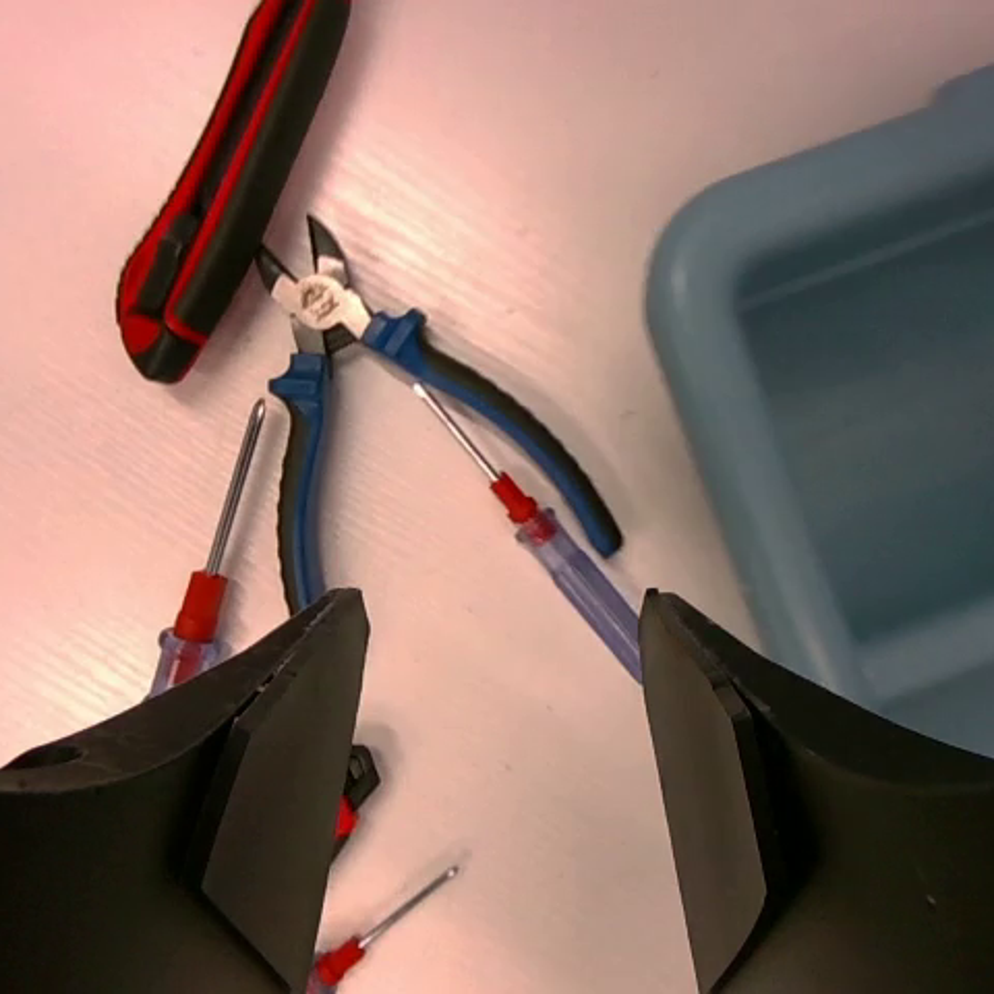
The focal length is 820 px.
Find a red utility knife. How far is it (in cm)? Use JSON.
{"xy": [185, 268], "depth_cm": 25.0}
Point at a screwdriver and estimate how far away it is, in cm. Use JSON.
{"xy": [539, 533], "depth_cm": 27.4}
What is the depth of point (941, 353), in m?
0.25
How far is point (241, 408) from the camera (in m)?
0.28
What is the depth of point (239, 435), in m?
0.28
